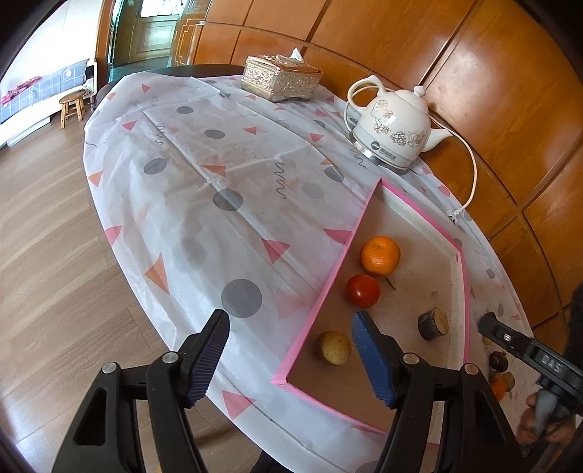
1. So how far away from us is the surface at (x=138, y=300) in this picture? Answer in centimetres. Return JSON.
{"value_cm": 16}
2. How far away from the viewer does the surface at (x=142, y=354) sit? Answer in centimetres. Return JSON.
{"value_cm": 50}
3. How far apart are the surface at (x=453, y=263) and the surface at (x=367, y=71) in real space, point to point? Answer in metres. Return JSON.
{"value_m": 0.53}
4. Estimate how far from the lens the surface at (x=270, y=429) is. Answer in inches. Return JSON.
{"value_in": 5}
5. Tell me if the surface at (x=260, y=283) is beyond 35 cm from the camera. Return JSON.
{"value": false}
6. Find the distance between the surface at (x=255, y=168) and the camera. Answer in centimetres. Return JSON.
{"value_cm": 26}
